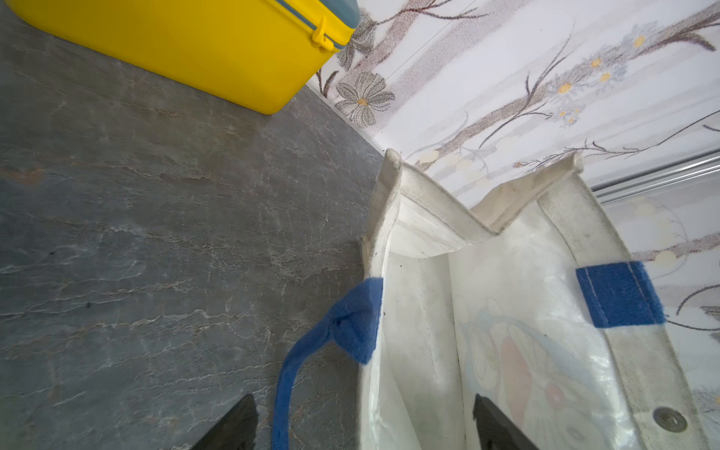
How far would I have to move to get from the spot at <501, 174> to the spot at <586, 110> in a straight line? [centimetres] 20.1 centimetres
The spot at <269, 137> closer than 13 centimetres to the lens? no
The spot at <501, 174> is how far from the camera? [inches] 25.7 inches
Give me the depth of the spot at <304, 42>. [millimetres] 214 millimetres
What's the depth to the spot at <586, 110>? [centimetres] 49.6 centimetres
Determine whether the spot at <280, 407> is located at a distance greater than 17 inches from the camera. no
